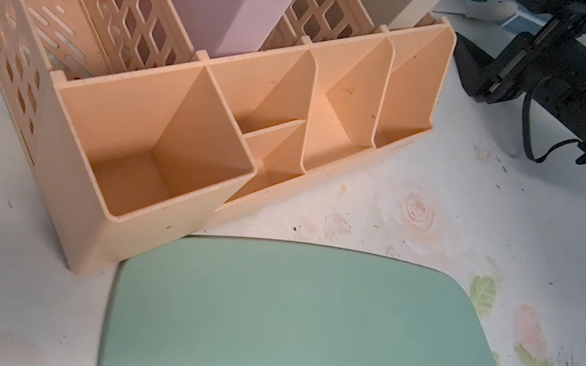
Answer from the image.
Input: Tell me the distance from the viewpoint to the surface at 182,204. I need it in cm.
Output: approx. 19.3 centimeters
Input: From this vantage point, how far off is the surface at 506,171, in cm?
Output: approx. 56.3 centimeters
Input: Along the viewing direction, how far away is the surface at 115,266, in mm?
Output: approx. 241 millimeters
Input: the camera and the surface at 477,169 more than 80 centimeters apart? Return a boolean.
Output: false
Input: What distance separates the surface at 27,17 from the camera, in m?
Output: approx. 0.172 meters
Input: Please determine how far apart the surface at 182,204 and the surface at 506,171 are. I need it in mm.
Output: approx. 466 millimeters
